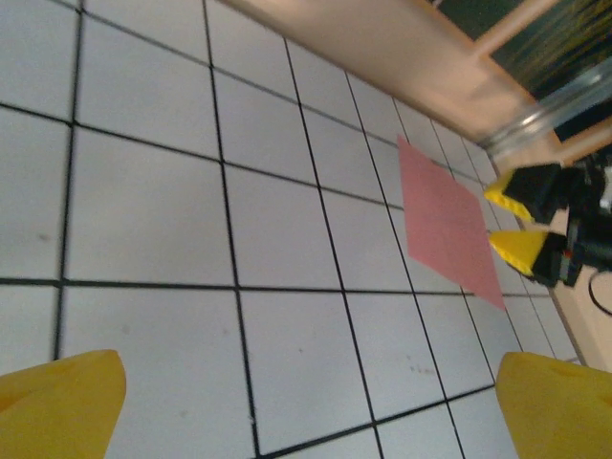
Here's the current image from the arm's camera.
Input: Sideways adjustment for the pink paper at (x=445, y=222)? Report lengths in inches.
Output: right 7 inches
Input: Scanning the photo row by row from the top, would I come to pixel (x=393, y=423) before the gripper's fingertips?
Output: no
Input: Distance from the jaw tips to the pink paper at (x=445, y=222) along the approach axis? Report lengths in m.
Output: 0.38 meters
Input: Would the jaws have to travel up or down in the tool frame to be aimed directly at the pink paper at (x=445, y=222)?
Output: down
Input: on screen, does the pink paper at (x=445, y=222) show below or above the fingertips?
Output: above
